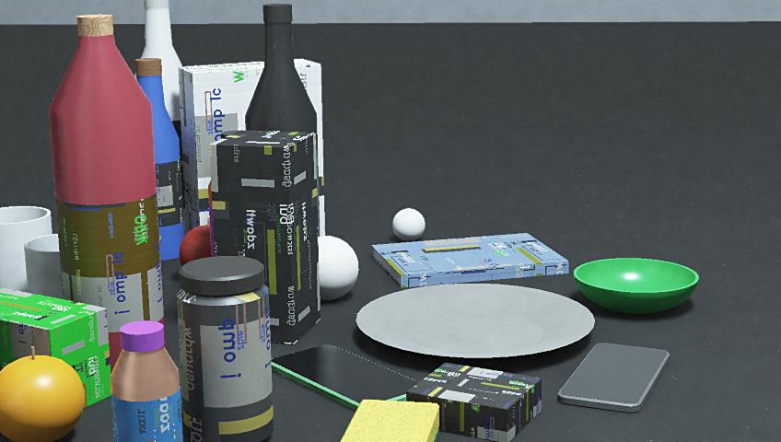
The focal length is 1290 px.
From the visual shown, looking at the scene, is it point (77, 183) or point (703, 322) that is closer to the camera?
point (77, 183)

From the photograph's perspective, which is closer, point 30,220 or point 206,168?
point 30,220

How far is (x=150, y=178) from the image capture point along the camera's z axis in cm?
113.1

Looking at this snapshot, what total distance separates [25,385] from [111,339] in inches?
6.72

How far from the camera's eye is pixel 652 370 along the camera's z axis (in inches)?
43.84

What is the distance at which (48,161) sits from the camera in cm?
210.5

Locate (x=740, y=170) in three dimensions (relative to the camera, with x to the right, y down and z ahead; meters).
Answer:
(0.531, -0.076, 1.966)

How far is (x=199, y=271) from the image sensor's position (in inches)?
37.83

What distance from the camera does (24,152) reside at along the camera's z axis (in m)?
2.187

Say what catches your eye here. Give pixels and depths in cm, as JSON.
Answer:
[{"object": "bottle", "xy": [106, 184], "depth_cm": 110.1}]

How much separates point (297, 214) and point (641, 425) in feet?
1.243

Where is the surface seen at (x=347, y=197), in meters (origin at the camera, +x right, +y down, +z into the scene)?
(-0.060, -0.033, 1.821)

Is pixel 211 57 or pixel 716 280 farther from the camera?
pixel 211 57

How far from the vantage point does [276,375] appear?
1.137 m

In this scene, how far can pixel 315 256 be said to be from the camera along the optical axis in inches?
49.59

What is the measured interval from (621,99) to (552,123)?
0.336 metres

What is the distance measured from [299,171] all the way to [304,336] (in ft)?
0.526

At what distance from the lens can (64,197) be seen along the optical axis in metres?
1.113
